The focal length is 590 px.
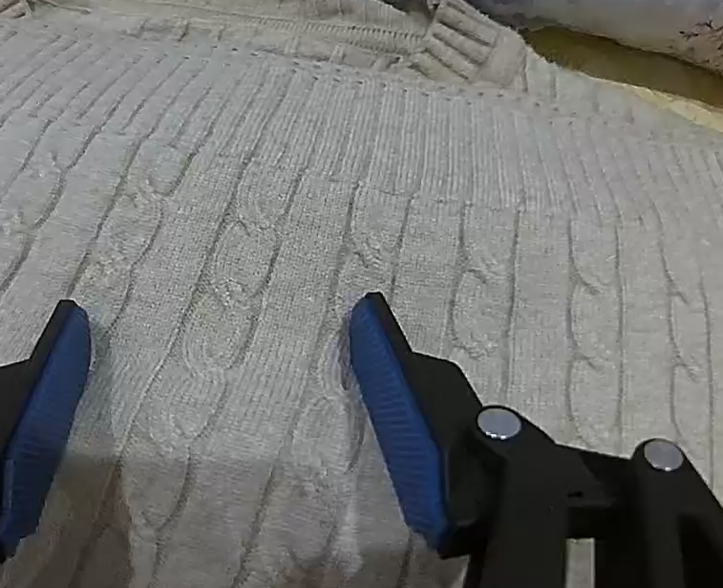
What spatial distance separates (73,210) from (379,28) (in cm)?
12.5

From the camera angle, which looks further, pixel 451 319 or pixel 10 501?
pixel 451 319

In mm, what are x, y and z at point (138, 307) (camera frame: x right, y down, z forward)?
(-45, 4, 114)

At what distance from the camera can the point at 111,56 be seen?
0.523 ft

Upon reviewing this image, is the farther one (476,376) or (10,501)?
(476,376)

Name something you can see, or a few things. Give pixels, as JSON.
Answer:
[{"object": "beige cable-knit sweater", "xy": [223, 193]}]

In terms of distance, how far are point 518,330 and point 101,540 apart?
0.303ft

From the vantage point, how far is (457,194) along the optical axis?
5.71 inches

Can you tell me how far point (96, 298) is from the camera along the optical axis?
11.3 cm

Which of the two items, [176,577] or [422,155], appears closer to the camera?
[176,577]

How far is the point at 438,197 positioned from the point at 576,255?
3.8 cm

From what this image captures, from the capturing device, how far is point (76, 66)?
154 millimetres

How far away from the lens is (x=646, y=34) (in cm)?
18.8

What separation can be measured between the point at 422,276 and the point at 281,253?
0.03m

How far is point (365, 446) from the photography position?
0.11 m

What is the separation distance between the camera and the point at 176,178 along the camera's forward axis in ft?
0.43

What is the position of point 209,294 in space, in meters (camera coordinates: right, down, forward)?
(-0.031, 0.000, 0.119)

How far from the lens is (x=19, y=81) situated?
0.14m
